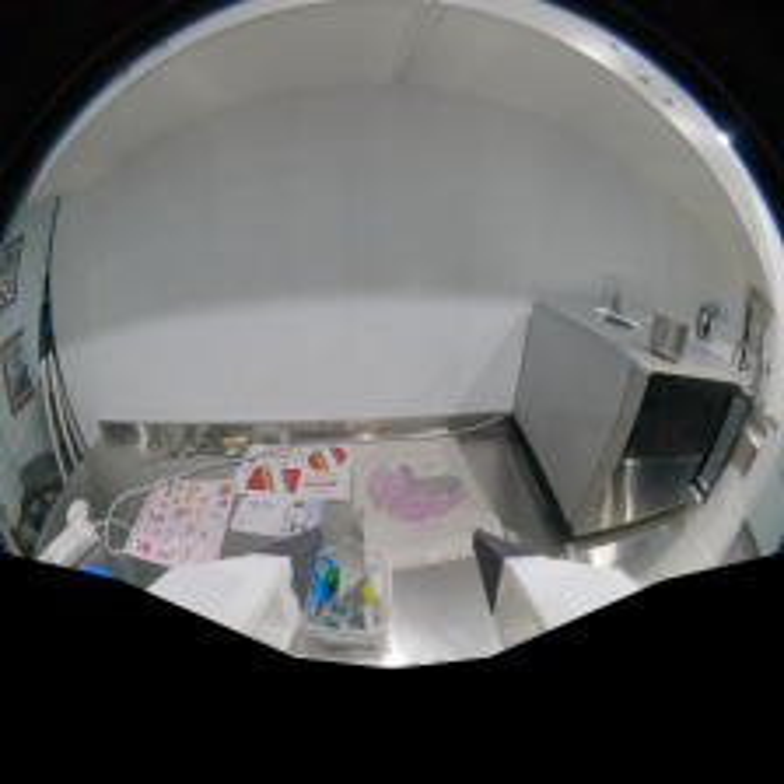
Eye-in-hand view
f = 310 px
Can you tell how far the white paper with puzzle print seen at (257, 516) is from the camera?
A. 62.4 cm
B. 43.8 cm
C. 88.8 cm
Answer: B.
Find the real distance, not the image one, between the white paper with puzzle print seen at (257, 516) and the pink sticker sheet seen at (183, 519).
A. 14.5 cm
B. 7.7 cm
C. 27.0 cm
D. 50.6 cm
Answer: A.
